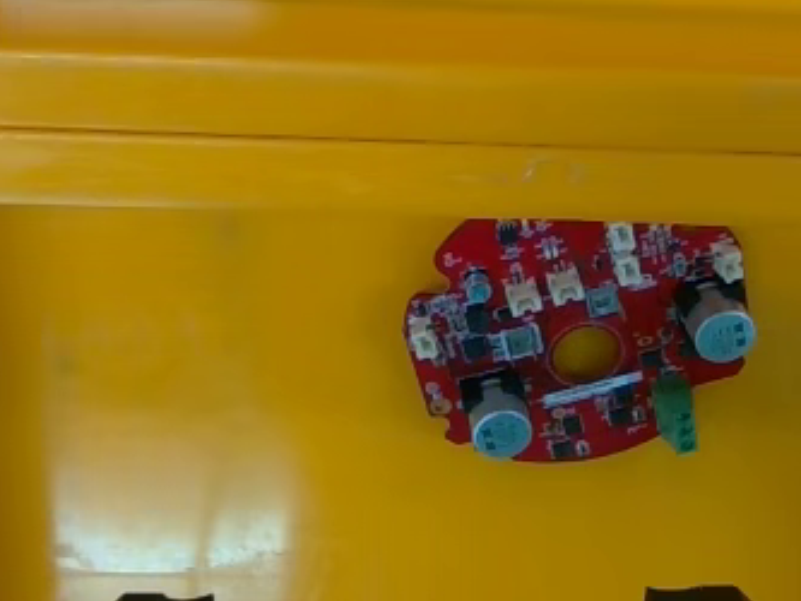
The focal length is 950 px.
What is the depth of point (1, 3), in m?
0.221
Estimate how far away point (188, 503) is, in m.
0.275
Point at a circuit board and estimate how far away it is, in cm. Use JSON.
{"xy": [580, 340], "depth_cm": 26.1}
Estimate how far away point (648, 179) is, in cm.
18.5
